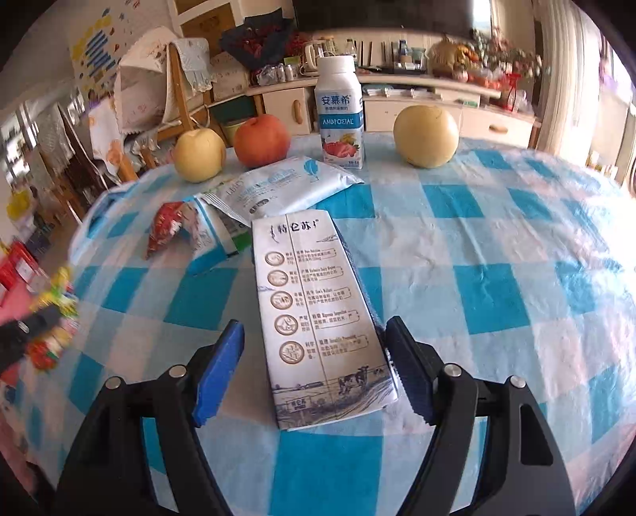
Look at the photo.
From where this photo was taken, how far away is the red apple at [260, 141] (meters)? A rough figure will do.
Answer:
0.28 m
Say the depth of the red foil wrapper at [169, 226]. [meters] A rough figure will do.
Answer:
0.20 m
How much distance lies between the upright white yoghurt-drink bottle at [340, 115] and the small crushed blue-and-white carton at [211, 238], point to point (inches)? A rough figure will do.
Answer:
7 in
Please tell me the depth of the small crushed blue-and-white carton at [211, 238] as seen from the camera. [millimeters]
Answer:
190 mm
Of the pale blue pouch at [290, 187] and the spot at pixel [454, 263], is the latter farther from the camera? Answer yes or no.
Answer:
No
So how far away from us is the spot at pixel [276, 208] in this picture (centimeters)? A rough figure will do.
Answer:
20 cm
